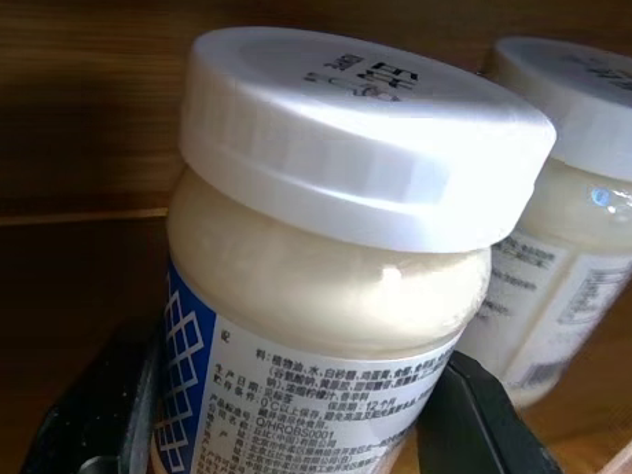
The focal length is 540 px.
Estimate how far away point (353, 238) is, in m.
0.067
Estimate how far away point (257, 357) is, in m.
0.078
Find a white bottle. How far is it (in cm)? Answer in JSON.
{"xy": [356, 177], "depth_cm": 6.3}
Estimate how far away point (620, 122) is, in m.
0.105
